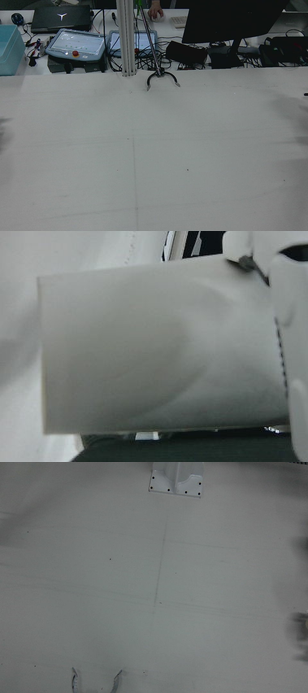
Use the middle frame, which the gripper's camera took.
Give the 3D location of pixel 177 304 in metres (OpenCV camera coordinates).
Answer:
(0.007, -0.013, 0.113)

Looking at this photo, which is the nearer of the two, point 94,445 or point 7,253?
point 94,445

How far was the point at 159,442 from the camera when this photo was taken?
0.351 feet

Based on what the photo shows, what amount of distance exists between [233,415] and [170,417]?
0.019m

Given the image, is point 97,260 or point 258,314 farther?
point 97,260

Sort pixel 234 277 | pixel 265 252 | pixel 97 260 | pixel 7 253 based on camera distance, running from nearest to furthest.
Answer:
1. pixel 265 252
2. pixel 234 277
3. pixel 7 253
4. pixel 97 260

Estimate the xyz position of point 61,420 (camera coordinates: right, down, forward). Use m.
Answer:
(-0.027, 0.022, 0.117)

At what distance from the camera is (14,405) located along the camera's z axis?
0.802ft

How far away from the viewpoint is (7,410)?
0.781ft

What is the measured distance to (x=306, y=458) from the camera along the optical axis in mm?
74

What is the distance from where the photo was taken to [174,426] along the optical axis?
0.115 m

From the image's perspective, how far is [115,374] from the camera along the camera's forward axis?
11.2cm

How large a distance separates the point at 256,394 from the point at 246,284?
0.109 ft

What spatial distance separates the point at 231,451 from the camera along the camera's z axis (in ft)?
0.320

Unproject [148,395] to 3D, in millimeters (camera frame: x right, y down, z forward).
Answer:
(-2, 14, 112)

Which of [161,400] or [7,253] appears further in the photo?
[7,253]

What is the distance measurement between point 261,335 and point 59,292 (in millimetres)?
64

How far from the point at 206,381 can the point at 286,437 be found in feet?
0.087

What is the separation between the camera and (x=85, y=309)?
4.61 inches

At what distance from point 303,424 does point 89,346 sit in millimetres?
65

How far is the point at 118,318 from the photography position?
0.114 metres

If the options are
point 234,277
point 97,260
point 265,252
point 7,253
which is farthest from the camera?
point 97,260

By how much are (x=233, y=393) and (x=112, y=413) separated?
0.036m
